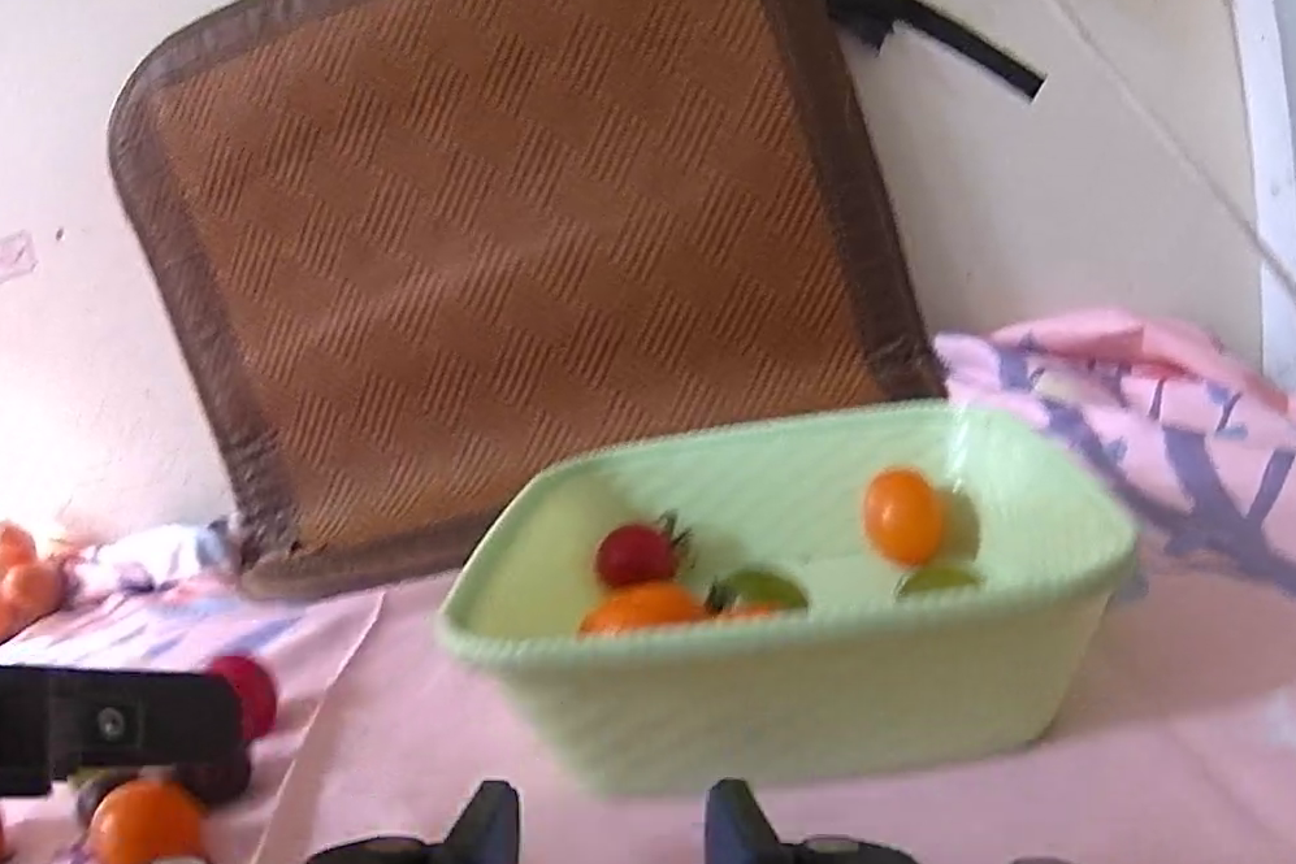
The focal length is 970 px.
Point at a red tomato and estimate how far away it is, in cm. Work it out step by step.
Pixel: (637, 554)
Endpoints: (596, 560), (683, 544)
Size in the image = √((683 − 596)² + (560 − 544)²) = 88 px
Actual size ≈ 3.1 cm
Depth = focal length × actual size ÷ size in the image = 970 × 3.1 ÷ 88 = 34.2 cm
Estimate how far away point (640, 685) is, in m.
0.212
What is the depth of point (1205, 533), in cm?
30.4
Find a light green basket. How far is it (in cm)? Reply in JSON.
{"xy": [824, 704], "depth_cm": 21.1}
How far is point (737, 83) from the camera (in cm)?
43.4
